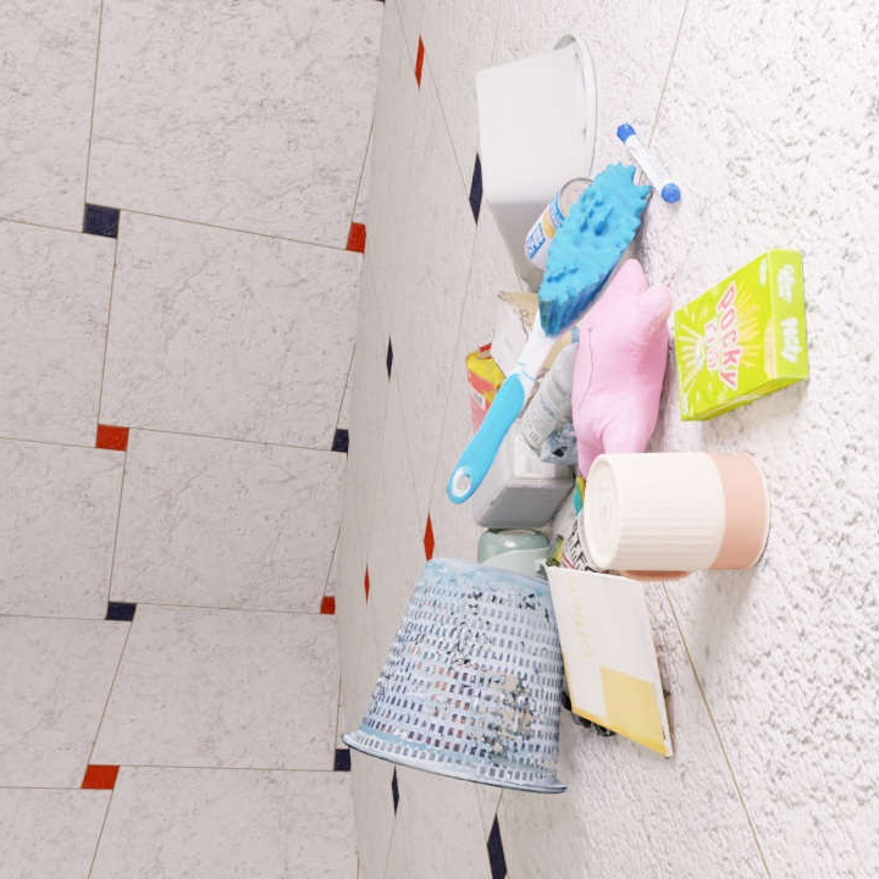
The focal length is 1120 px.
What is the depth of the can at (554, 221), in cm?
112.1
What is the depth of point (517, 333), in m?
1.21
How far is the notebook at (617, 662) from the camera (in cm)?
98.2
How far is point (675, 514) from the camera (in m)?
0.74
